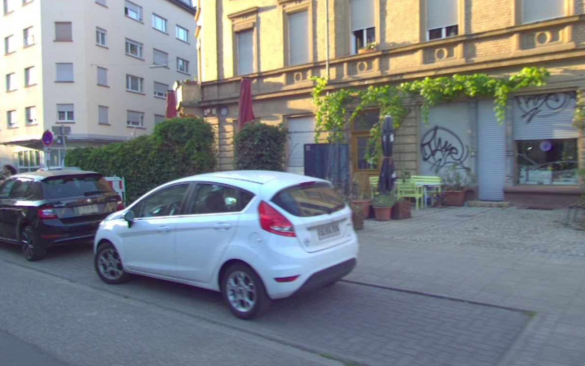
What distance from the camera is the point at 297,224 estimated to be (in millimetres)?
4729

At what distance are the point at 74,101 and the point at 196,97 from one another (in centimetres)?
1539

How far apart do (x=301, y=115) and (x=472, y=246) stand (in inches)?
460

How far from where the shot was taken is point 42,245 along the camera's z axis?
7834 millimetres

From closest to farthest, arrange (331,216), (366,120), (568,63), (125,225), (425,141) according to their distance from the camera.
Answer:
(331,216) → (125,225) → (568,63) → (425,141) → (366,120)

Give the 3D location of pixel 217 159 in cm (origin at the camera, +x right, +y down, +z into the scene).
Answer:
(-195, -60, 1246)

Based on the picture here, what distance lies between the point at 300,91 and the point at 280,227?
1424 cm

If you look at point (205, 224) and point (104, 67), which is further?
point (104, 67)

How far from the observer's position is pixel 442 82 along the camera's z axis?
14957 millimetres

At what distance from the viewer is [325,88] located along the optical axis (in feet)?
58.0

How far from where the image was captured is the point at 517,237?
348 inches

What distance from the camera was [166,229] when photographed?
560 centimetres

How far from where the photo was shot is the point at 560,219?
10.9m

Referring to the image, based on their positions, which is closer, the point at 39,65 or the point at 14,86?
the point at 39,65

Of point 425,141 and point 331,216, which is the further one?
point 425,141

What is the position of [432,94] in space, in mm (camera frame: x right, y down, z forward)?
(4346, -2682, 14851)

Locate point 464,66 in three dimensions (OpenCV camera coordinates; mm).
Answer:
(5209, -3409, 14447)

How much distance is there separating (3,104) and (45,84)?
694cm

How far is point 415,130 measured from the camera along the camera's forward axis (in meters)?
15.8

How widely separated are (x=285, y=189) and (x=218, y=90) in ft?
57.7

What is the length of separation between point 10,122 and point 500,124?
118ft

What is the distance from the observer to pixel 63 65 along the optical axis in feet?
108

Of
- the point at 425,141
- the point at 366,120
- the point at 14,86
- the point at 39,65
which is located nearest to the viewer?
the point at 425,141
